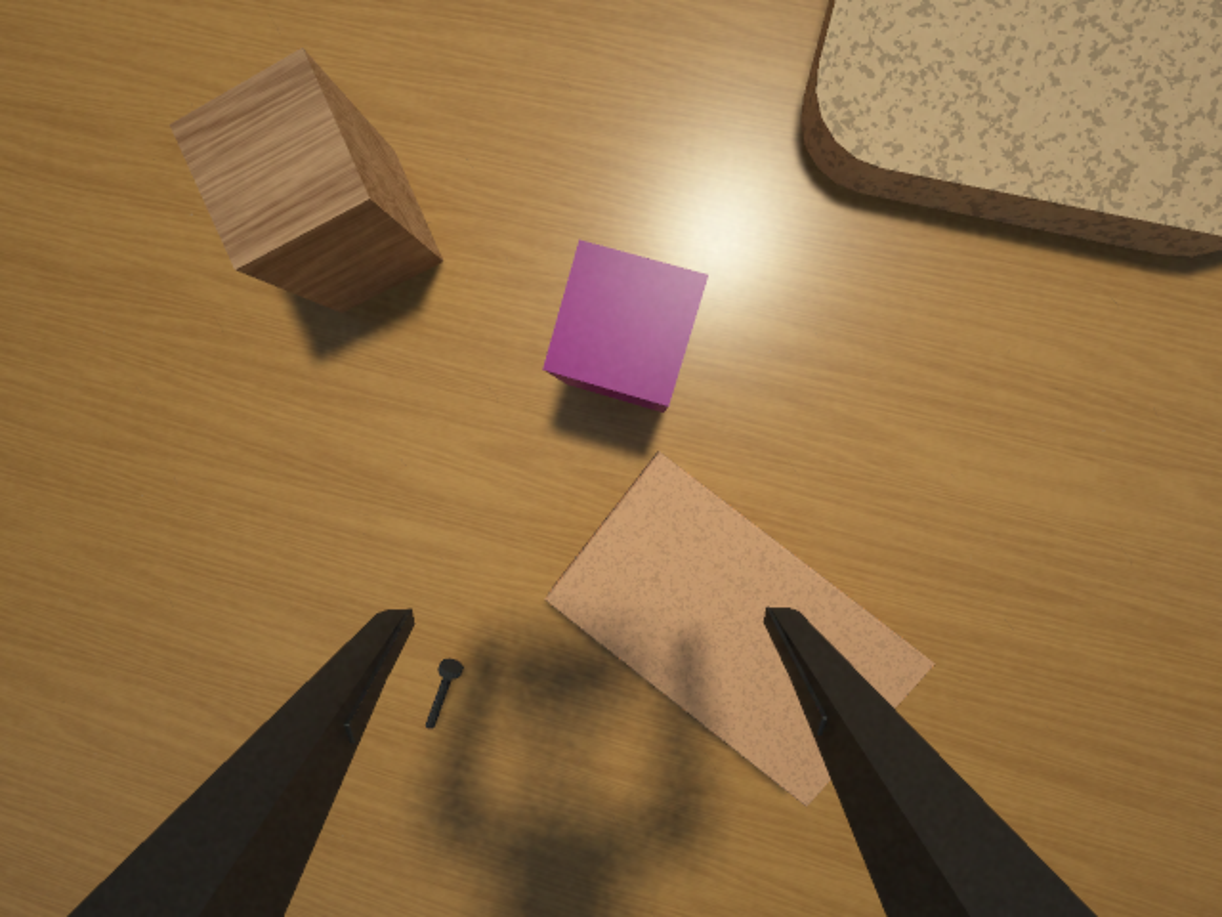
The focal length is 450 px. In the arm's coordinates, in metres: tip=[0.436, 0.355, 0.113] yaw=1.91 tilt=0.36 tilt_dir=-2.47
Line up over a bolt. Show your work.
Bolt: at (449, 671)
Where the gripper would land: (618, 531)
Error right in the picture ≈ -0.083 m
Error up in the picture ≈ -0.075 m
Picture right, in the arm's axes = (cos(yaw), sin(yaw)) = (cos(1.91), sin(1.91)) = (-0.333, 0.943)
Picture up, in the arm's axes = (-sin(yaw), cos(yaw)) = (-0.943, -0.333)
Move = error right × picture right + error up × picture up = -0.083 × (-0.333, 0.943) + (-0.075) × (-0.943, -0.333) = (0.098, -0.053) m
Target = tip + move = (0.436, 0.355) + (0.098, -0.053) = (0.534, 0.302) m
Length of the move = √(0.098² + (-0.053)²) = 0.111 m
Lined up before the move (within 0.02 m)? 0.111 ≥ 0.02, so no
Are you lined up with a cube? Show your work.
Cube: at (625, 325)
Where the gripper would land: (618, 531)
Error right in the picture ≈ 0.003 m
Error up in the picture ≈ 0.084 m
Picture right, in the arm's axes = (cos(yaw), sin(yaw)) = (cos(1.91), sin(1.91)) = (-0.333, 0.943)
Picture up, in the arm's axes = (-sin(yaw), cos(yaw)) = (-0.943, -0.333)
Move = error right × picture right + error up × picture up = 0.003 × (-0.333, 0.943) + 0.084 × (-0.943, -0.333) = (-0.080, -0.025) m
Target = tip + move = (0.436, 0.355) + (-0.080, -0.025) = (0.356, 0.330) m
Length of the move = √((-0.080)² + (-0.025)²) = 0.084 m
Lined up (within 0.02 m)? 0.084 ≥ 0.02, so no
